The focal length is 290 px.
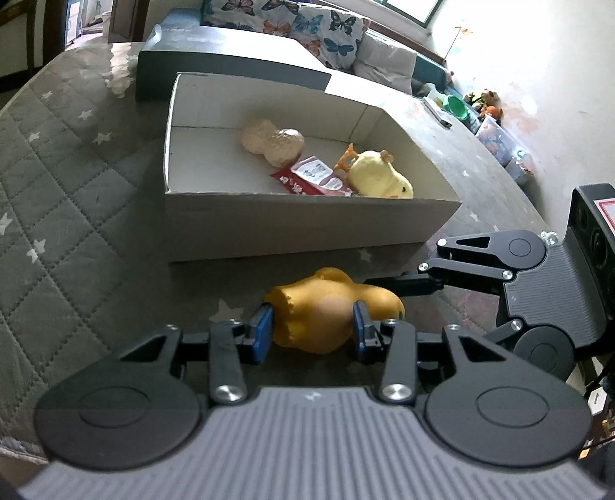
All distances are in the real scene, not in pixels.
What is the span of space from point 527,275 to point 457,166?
0.479 metres

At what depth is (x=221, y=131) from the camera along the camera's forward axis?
12.10 inches

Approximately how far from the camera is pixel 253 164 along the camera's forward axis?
0.289 metres

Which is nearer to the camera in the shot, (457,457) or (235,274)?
(457,457)

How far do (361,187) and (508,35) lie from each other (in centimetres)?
301.4

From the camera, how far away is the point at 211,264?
20.4cm

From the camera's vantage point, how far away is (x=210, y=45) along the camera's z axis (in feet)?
1.038

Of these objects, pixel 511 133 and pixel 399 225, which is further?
pixel 511 133

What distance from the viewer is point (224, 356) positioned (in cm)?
7.7

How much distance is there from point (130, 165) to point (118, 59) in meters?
0.350

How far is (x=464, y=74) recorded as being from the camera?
227.5 centimetres

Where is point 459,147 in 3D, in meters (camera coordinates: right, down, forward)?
(0.381, -0.246, 0.648)

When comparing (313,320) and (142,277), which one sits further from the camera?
(142,277)

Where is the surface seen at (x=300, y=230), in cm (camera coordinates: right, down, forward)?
(-0.9, -0.9, 21.2)

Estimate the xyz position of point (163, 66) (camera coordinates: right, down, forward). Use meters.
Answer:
(-0.188, -0.221, 0.276)

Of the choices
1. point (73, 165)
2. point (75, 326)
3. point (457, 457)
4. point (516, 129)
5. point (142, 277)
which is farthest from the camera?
point (516, 129)

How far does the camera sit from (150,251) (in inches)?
7.50

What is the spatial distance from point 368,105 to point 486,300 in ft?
0.963

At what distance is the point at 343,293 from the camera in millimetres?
147

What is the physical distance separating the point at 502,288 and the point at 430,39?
359.1 centimetres

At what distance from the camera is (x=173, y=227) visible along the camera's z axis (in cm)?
16.3

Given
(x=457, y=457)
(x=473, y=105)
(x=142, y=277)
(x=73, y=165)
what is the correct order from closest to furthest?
(x=457, y=457)
(x=142, y=277)
(x=73, y=165)
(x=473, y=105)

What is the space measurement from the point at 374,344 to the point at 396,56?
247.1 centimetres
